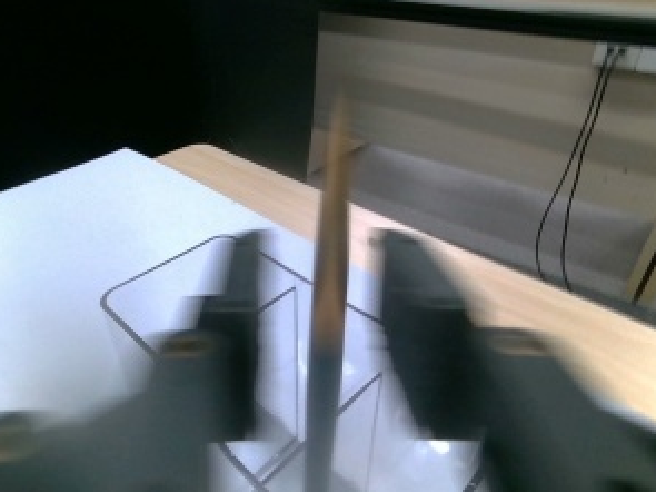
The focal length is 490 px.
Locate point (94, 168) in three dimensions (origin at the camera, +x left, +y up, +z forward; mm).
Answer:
(245, 82, 484)

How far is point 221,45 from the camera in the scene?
3.248 ft

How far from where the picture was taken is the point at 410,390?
85 millimetres

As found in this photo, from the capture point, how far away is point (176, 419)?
0.060m

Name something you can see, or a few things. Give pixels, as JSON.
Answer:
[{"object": "stick", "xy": [332, 197]}]

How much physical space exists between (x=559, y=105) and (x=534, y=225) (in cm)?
36.8

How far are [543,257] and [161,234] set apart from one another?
4.372 feet

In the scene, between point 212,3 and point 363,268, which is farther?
point 212,3

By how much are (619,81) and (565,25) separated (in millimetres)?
394

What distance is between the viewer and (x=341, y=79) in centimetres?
159.5

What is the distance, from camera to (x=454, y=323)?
0.077 meters

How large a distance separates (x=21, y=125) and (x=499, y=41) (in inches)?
43.83

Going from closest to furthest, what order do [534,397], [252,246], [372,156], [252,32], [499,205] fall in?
[534,397] → [252,246] → [252,32] → [499,205] → [372,156]

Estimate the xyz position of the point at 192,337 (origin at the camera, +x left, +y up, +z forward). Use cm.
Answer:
(2.2, -1.5, 7.6)

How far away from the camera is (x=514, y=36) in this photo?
1.233 metres

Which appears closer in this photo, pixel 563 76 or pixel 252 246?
pixel 252 246

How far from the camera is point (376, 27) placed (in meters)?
1.440

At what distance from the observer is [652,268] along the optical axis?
1.310 m
